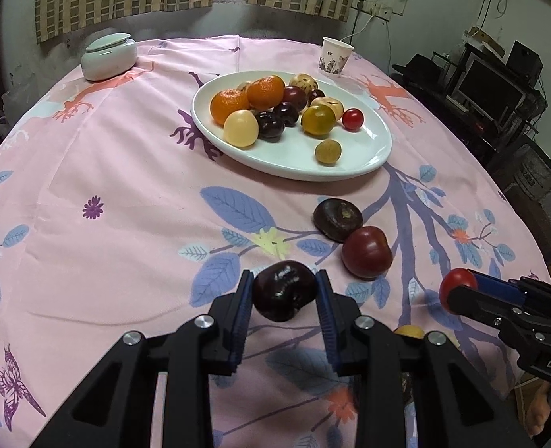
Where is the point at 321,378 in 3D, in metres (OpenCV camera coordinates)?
(0.030, 0.103, 0.136)

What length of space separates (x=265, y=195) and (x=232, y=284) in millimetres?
90

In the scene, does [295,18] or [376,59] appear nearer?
[295,18]

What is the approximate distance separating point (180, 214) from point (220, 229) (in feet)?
0.129

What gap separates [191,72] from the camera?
357 millimetres

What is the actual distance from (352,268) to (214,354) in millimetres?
131

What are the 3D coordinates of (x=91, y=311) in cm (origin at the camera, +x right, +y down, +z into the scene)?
(-13.6, 6.6, 13.3)

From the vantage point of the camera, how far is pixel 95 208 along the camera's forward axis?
185 mm

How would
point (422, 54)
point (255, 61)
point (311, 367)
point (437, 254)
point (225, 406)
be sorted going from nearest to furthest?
1. point (225, 406)
2. point (311, 367)
3. point (437, 254)
4. point (255, 61)
5. point (422, 54)

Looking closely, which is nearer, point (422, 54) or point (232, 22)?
point (232, 22)

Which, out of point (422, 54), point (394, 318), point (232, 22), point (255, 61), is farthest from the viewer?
point (422, 54)

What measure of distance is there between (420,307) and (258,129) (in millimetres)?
240

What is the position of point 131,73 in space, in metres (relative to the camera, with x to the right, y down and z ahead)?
(-0.302, -0.306, 0.368)

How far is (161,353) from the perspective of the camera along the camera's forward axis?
0.069 m

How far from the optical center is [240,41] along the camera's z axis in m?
0.528

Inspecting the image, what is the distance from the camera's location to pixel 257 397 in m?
0.124

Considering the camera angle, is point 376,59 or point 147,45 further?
point 376,59

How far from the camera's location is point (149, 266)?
165 mm

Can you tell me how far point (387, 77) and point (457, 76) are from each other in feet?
3.752

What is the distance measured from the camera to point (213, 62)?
43.1cm

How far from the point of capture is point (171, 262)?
17.1 centimetres

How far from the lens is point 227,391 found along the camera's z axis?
0.123 metres

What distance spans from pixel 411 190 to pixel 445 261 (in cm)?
9.9
